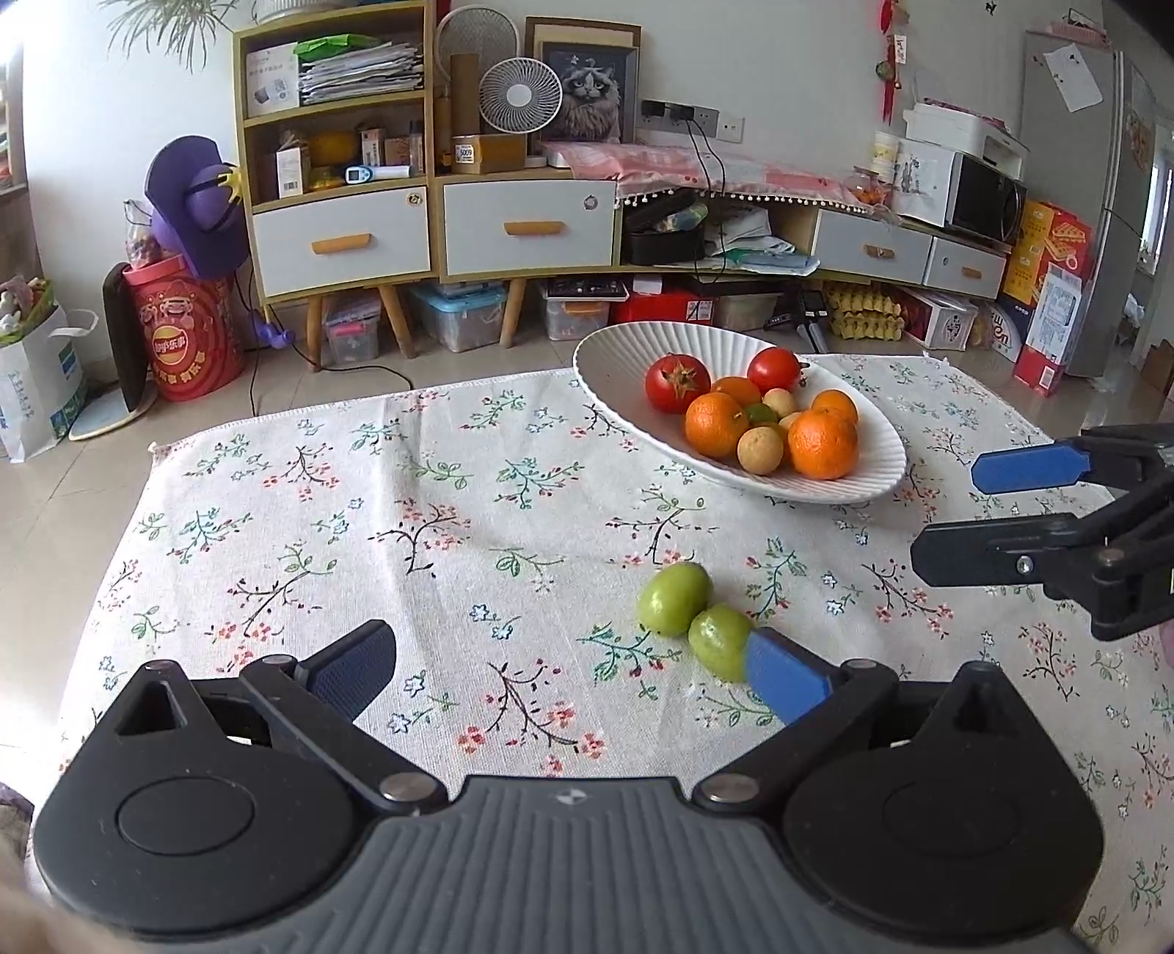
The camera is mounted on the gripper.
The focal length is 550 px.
Input: in the image, relative to the floral cloth at [486, 518], is the red tomato at [679, 379] left or right?
Options: right | left
Output: right
Input: Ignoring horizontal offset, is the floral cloth at [486, 518] down or up from the white ribbed bowl at [613, 359] in the frame?
Options: up | down
Output: down
Input: Is the red tomato at [679, 379] narrow enough to be grasped by fingers that can open only to 1 inch?
Options: No | Yes
Output: No
